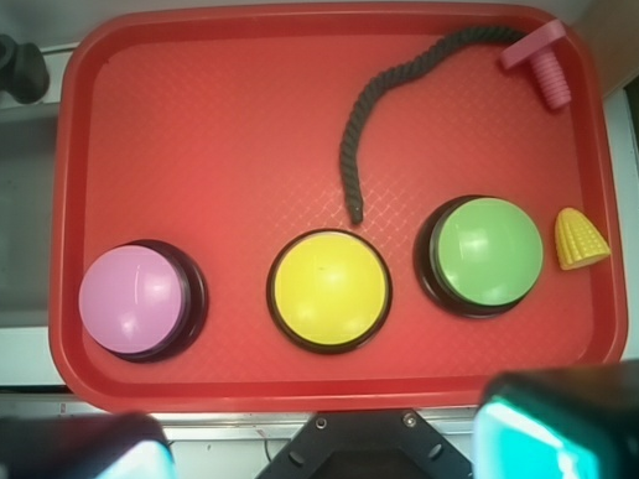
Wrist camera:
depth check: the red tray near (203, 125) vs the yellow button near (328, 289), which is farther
The red tray.
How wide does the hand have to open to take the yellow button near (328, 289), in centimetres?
8cm.
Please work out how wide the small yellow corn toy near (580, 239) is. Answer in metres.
0.03m.
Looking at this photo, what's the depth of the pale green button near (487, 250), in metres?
0.26m.
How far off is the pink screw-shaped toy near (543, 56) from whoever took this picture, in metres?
0.29m.
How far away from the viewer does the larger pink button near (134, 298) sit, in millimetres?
247mm.
